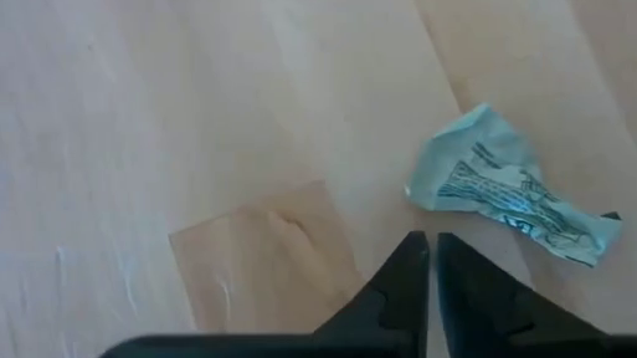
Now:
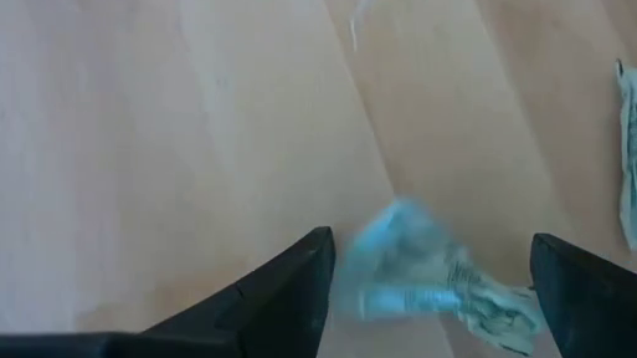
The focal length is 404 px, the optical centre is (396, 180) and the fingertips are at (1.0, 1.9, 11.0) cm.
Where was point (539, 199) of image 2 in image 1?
[603, 120]
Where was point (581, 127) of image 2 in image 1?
out of view
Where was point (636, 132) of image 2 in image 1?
out of view
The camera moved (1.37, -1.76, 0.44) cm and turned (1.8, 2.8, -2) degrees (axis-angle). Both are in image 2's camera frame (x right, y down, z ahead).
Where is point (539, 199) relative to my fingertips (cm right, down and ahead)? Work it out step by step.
In image 1: (603, 120)
Lens distortion: small
Without the rotation = (603, 120) rotated by (-1.8, -2.8, 2) degrees = (580, 141)
Disparity in y = 141 - 199 = -58 px
Pixels from centre = 141 - 180 = -39 px
Depth = (focal length * move down - pixels from centre * move ahead) / disparity = (404 * (-1.76) - (-39) * 0.44) / (-58) = (-711.04 - (-17.16)) / (-58) = -693.88 / (-58) = 12.0 cm
Right of the camera = (x - centre x) * depth / focal length = (539 - 396) * 12.0 / 404 = 4.2 cm
Down from the camera = (y - centre y) * depth / focal length = (199 - 180) * 12.0 / 404 = 0.6 cm
Offset = (right, down, depth) - fingertips = (4.2, 0.6, 12.0) - (1.0, 1.9, 11.0) = (3.2, -1.3, 1.0) cm
If I closed now, would that point be between the fingertips? maybe
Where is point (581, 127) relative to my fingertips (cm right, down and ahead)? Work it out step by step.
In image 1: out of view, so can't triangulate
Depth ≈ 11.9 cm
Right of the camera = (x - centre x) * depth / focal length = (581 - 396) * 11.9 / 404 = 5.4 cm
Down from the camera = (y - centre y) * depth / focal length = (127 - 180) * 11.9 / 404 = -1.6 cm
Offset = (right, down, depth) - fingertips = (5.4, -1.6, 11.9) - (1.0, 1.9, 11.0) = (4.4, -3.5, 0.9) cm
If I closed now, would that point be between the fingertips? no
